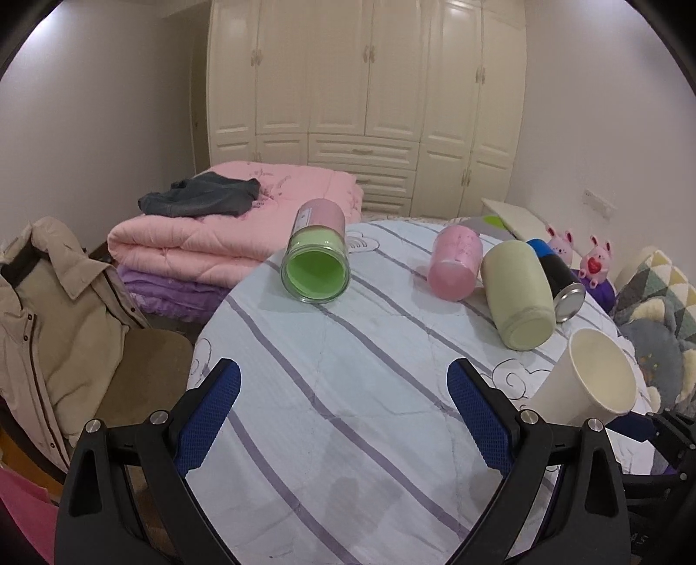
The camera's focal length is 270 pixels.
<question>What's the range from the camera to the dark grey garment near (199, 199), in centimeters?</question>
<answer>Depth: 84 cm.</answer>
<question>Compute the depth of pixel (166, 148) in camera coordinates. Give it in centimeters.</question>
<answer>I'd say 233 cm.</answer>
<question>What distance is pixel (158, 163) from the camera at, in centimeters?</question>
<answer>About 227 cm.</answer>
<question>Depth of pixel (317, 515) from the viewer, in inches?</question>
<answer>I'd estimate 5 in.</answer>
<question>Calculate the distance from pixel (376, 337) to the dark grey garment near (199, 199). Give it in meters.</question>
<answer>Estimated: 0.88 m.</answer>
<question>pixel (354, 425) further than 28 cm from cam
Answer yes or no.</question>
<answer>No</answer>
